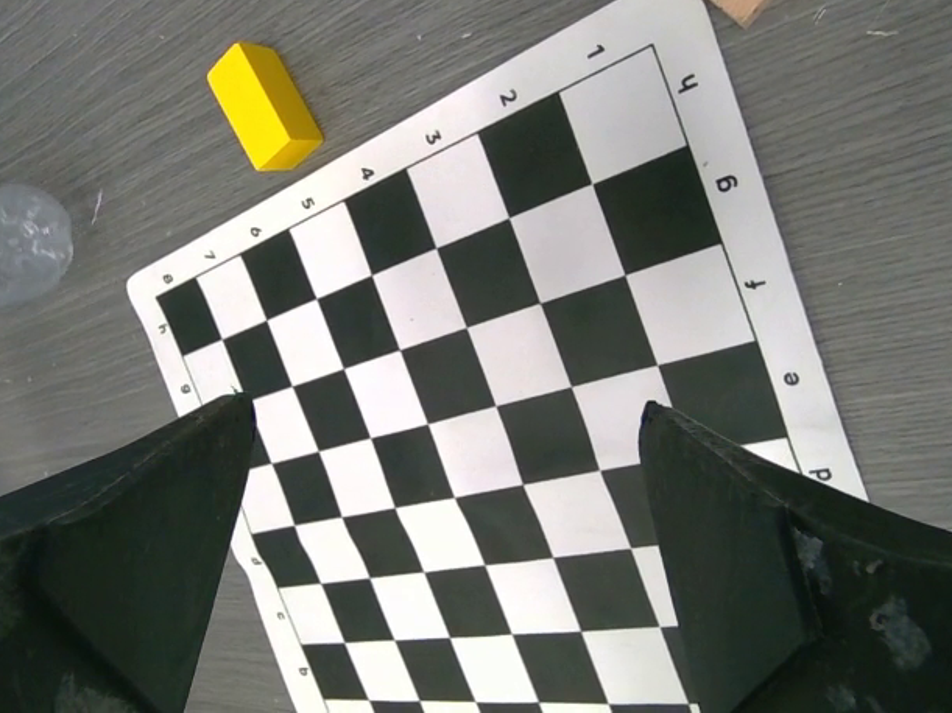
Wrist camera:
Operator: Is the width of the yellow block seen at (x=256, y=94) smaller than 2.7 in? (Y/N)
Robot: Y
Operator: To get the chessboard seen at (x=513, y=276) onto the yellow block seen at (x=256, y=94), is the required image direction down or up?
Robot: Up
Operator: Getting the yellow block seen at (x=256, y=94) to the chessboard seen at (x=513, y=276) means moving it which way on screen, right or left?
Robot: Right
